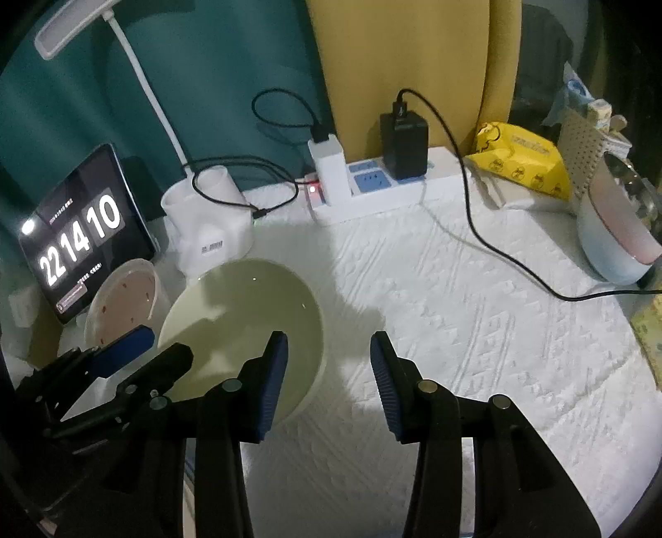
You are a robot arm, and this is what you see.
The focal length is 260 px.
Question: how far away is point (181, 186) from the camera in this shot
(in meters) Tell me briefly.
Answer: That's 0.251 m.

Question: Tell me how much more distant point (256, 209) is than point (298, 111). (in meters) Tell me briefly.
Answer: Just about 0.041 m.

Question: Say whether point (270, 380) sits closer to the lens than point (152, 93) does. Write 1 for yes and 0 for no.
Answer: 1

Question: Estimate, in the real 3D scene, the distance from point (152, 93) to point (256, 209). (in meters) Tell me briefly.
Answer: Around 0.186 m, point to point.

